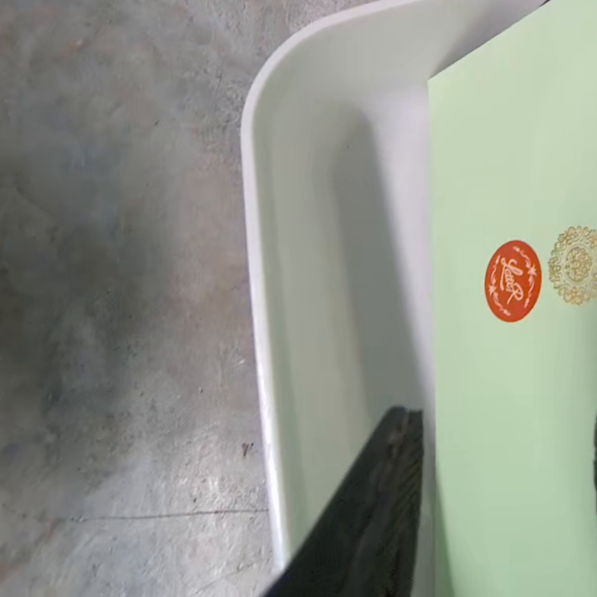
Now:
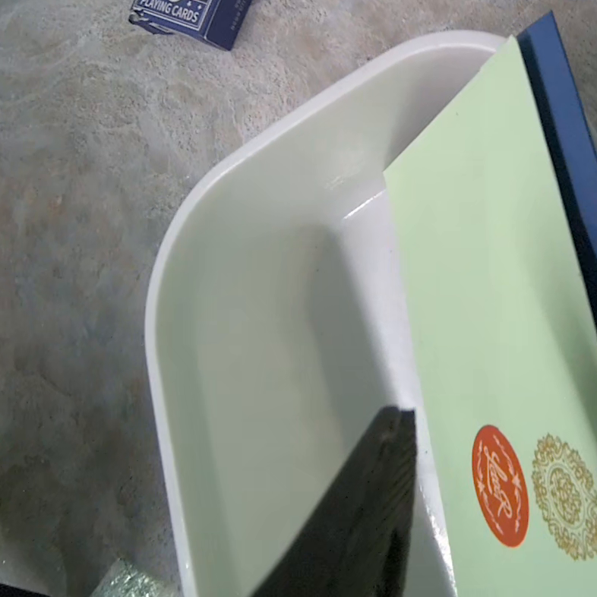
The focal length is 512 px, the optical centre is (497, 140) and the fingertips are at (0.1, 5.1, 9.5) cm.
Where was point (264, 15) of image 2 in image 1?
out of view
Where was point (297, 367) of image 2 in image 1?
[318, 214]
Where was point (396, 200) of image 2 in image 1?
[440, 100]
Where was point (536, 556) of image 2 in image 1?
[538, 321]
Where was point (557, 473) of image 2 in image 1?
[574, 251]
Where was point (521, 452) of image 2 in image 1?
[541, 250]
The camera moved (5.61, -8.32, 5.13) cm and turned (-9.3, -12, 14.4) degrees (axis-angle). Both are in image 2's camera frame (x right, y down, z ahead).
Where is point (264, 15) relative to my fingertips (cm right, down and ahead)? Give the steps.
Same point in image 1: out of view, so can't triangulate
Depth by eye ~ 27.5 cm
Right of the camera ~ -12.6 cm
Down from the camera ~ -6.3 cm
Offset = (right, down, depth) - fingertips = (-12.6, -6.3, 27.5) - (0.1, 5.1, 9.5) = (-12.7, -11.4, 18.0) cm
If I closed now, would that point be between the fingertips? no
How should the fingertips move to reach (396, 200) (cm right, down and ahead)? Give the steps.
Same point in image 1: (440, 100)
Lens distortion: small
Corrected for the turn = (440, 100) rotated by (9.3, 12, -14.4) degrees = (528, 18)
Disparity in y = 18 - 200 = -182 px
Pixels from centre = 18 - 140 = -122 px
Depth = (focal length * move down - pixels from centre * move ahead) / disparity = (512 * (-8.32) - (-122) * 5.13) / (-182) = (-4259.84 - (-625.86)) / (-182) = -3633.98 / (-182) = 20.0 cm
Right of the camera = (x - centre x) * depth / focal length = (396 - 497) * 20.0 / 512 = -3.9 cm
Down from the camera = (y - centre y) * depth / focal length = (200 - 140) * 20.0 / 512 = 2.3 cm
Offset = (right, down, depth) - fingertips = (-3.9, 2.3, 20.0) - (0.1, 5.1, 9.5) = (-4.0, -2.8, 10.5) cm
If I closed now, would that point be between the fingertips? no
